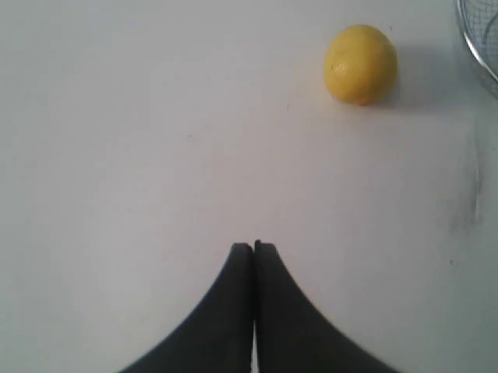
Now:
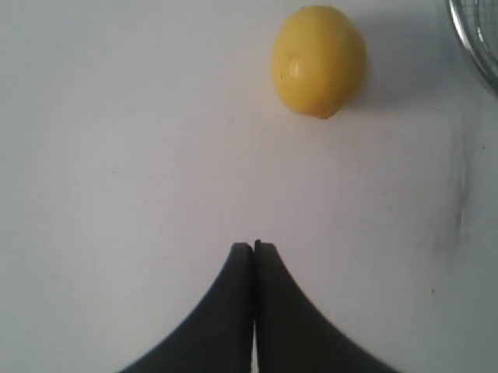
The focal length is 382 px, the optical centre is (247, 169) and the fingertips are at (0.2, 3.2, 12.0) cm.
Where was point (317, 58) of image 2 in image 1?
[361, 53]
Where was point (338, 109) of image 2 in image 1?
[374, 99]
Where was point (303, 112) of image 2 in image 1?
[345, 99]
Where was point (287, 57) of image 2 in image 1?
[337, 53]
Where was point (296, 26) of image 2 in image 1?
[345, 35]
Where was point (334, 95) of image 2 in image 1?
[372, 84]
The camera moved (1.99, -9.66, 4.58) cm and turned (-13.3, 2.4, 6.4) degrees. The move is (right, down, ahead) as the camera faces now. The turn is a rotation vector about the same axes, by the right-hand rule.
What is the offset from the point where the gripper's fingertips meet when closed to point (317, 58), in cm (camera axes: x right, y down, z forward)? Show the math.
Match in image 1: (361, 53)
Lens distortion: small
Without the rotation = (361, 53) rotated by (13.3, -2.4, -6.4) degrees = (335, -64)
Parallax in y = -64 - 58 = -122 px
Pixels from centre = -64 - 169 = -233 px
Depth = (focal length · move down - pixels from centre · move ahead) / parallax = (382 · (-9.66) - (-233) · 4.58) / (-122) = (-3690.12 - (-1067.14)) / (-122) = -2622.98 / (-122) = 21.5 cm
Right of the camera = (x - centre x) · depth / focal length = (317 - 247) · 21.5 / 382 = 3.9 cm
Down from the camera = (y - centre y) · depth / focal length = (58 - 169) · 21.5 / 382 = -6.2 cm
From the fingertips = (right, down, depth) - fingertips = (3.9, -6.2, 21.5) - (0.2, 3.2, 12.0) = (3.7, -9.4, 9.5) cm
Between the fingers? no
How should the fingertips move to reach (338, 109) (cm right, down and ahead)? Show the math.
Match in image 1: (374, 99)
Lens distortion: small
Without the rotation = (374, 99) rotated by (13.3, -2.4, -6.4) degrees = (351, -11)
Parallax in y = -11 - 109 = -120 px
Pixels from centre = -11 - 169 = -180 px
Depth = (focal length · move down - pixels from centre · move ahead) / parallax = (382 · (-9.66) - (-180) · 4.58) / (-120) = (-3690.12 - (-824.4)) / (-120) = -2865.72 / (-120) = 23.9 cm
Right of the camera = (x - centre x) · depth / focal length = (338 - 247) · 23.9 / 382 = 5.7 cm
Down from the camera = (y - centre y) · depth / focal length = (109 - 169) · 23.9 / 382 = -3.8 cm
From the fingertips = (right, down, depth) - fingertips = (5.7, -3.8, 23.9) - (0.2, 3.2, 12.0) = (5.5, -7.0, 11.9) cm
Between the fingers? no
